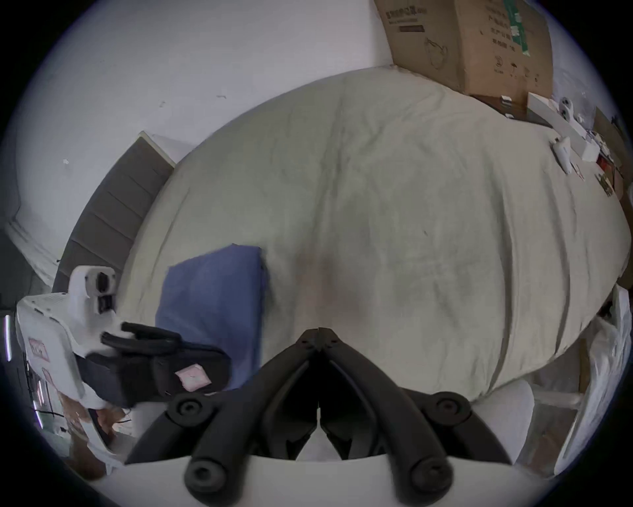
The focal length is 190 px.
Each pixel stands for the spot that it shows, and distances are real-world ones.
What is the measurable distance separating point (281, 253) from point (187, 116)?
1192mm

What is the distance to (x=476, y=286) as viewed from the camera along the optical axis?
139 mm

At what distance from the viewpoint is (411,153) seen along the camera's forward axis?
0.791 ft

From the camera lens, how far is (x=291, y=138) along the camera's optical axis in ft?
1.27

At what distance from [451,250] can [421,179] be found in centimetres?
11.0

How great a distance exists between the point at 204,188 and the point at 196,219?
13.2 cm

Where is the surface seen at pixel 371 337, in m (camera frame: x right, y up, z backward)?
(0.052, -0.078, -0.160)

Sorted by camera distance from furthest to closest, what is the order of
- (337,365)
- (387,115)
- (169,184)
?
(169,184)
(387,115)
(337,365)

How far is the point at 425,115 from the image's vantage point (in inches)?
10.92

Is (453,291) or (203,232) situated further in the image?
(203,232)

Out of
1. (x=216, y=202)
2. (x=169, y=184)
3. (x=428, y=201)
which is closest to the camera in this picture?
(x=428, y=201)

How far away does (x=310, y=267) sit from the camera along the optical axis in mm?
216

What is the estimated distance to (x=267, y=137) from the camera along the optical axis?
0.45 meters

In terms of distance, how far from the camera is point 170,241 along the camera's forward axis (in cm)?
40.3

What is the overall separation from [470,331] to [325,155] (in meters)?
0.33

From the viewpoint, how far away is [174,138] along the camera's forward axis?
82.6 cm

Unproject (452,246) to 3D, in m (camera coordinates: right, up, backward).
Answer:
(0.144, 0.008, -0.166)

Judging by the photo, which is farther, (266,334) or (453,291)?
(266,334)

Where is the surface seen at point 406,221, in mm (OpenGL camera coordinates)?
(103, 37, -197)

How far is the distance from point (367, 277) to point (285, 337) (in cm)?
10.8

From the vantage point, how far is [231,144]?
1.797 ft

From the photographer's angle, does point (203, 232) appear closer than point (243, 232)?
No

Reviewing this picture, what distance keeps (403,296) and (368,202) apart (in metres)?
0.12
